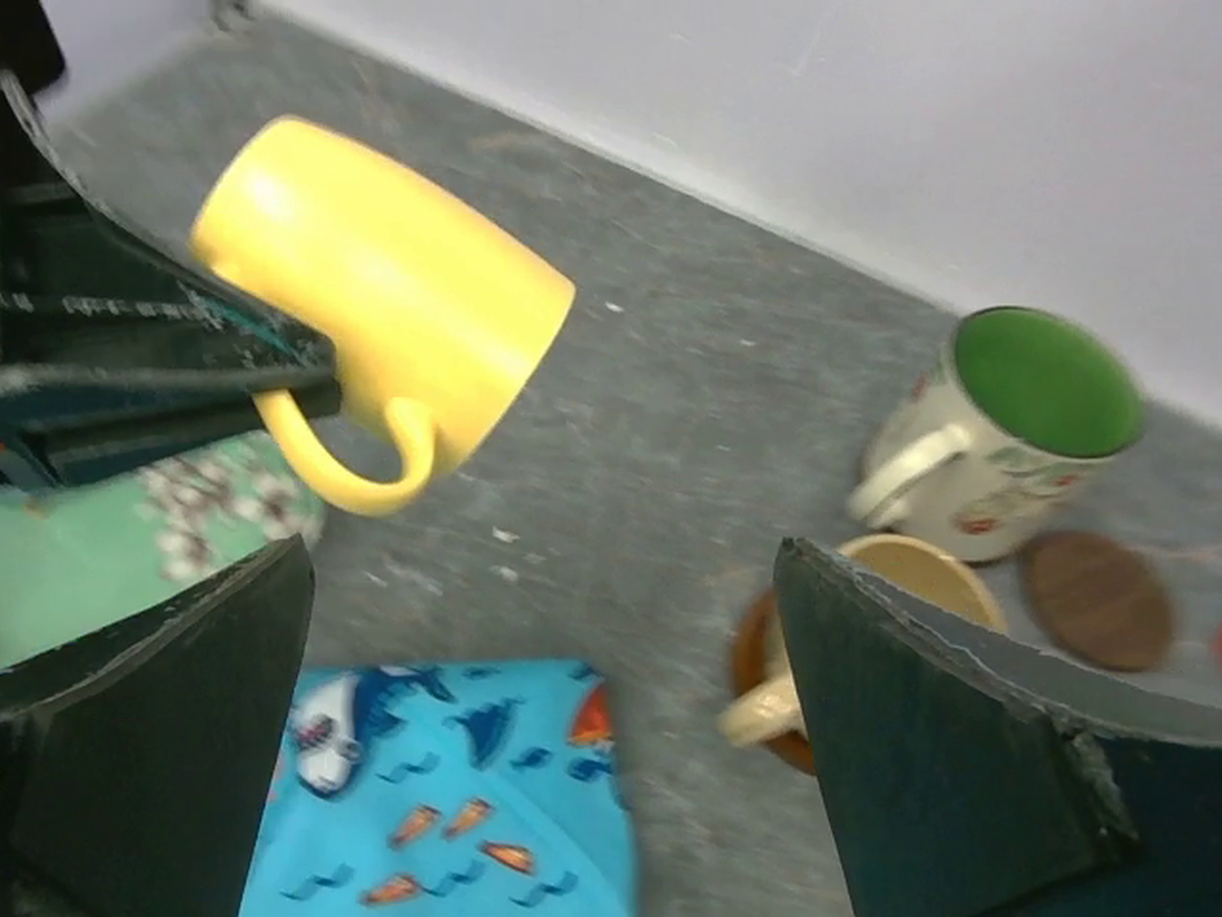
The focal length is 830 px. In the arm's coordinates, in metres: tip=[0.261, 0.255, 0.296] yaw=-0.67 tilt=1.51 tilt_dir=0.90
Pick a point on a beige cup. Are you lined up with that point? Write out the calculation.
Beige cup: at (905, 558)
Spot straight below the gripper: (490, 835)
Gap right in the image ≈ 0.189 m
Gap up in the image ≈ 0.116 m
Image right, in the arm's axes = (cos(yaw), sin(yaw)) = (cos(-0.67), sin(-0.67)) = (0.784, -0.621)
Image up, in the arm's axes = (-sin(yaw), cos(yaw)) = (0.621, 0.784)
Move = gap right × image right + gap up × image up = 0.189 × (0.784, -0.621) + 0.116 × (0.621, 0.784) = (0.220, -0.026) m
New position = tip + move = (0.261, 0.255) + (0.220, -0.026) = (0.481, 0.229) m
Length of the move = √(0.220² + (-0.026)²) = 0.222 m
Lined up (within 0.02 m)? 0.222 ≥ 0.02, so no
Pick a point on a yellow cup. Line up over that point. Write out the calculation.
Yellow cup: at (331, 234)
Spot straight below the gripper: (490, 835)
Gap right in the image ≈ -0.057 m
Gap up in the image ≈ 0.106 m
Image right, in the arm's axes = (cos(yaw), sin(yaw)) = (cos(-0.67), sin(-0.67)) = (0.784, -0.621)
Image up, in the arm's axes = (-sin(yaw), cos(yaw)) = (0.621, 0.784)
Move = gap right × image right + gap up × image up = -0.057 × (0.784, -0.621) + 0.106 × (0.621, 0.784) = (0.021, 0.119) m
New position = tip + move = (0.261, 0.255) + (0.021, 0.119) = (0.282, 0.374) m
Length of the move = √(0.021² + 0.119²) = 0.121 m
Already lined up (within 0.02 m)? 0.121 ≥ 0.02, so no
